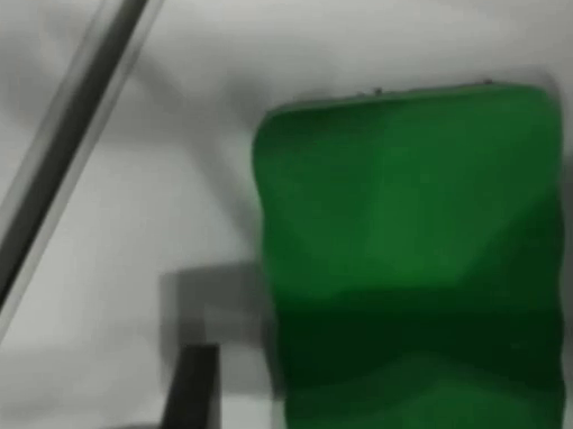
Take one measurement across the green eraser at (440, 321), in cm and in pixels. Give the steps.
True span ≈ 5.7 cm
Endpoints: (273, 328), (562, 317)
Span in the image = √((562 − 273)² + (328 − 317)²) = 289 px
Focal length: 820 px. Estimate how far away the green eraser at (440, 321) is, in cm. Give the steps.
Distance from the camera = focal length × true span ÷ span in the image = 820 × 5.7 ÷ 289 = 16.2 cm
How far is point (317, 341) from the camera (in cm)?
16.4
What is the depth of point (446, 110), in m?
0.153
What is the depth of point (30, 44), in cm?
16.7
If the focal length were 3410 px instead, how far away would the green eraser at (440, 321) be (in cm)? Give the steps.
Distance from the camera = focal length × true span ÷ span in the image = 3410 × 5.7 ÷ 289 = 67.3 cm
